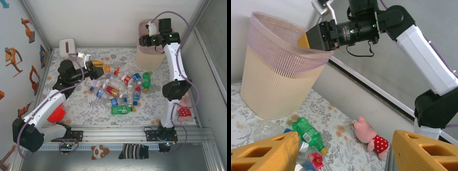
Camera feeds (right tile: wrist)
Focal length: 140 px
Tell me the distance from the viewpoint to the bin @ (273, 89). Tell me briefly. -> Estimated at 42.8cm.
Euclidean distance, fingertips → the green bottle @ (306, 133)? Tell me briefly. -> I'd put it at 42.2cm.
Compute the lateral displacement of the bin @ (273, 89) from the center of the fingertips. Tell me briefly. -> Estimate: 21.7cm to the left.
